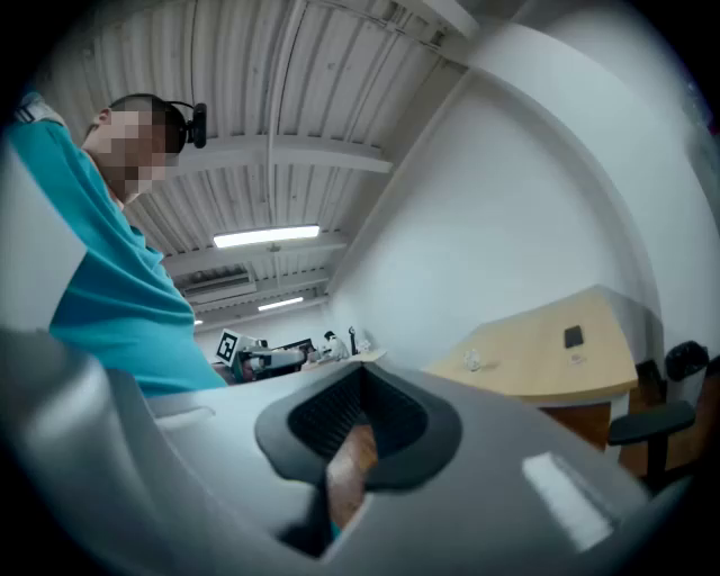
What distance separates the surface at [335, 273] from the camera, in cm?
roughly 424 cm
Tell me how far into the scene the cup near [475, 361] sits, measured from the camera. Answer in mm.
roughly 604 mm
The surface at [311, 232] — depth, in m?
roughly 1.92 m
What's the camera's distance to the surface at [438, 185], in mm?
roughly 1449 mm
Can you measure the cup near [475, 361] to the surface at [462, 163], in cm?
roughly 152 cm
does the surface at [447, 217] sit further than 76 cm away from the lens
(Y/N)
Y
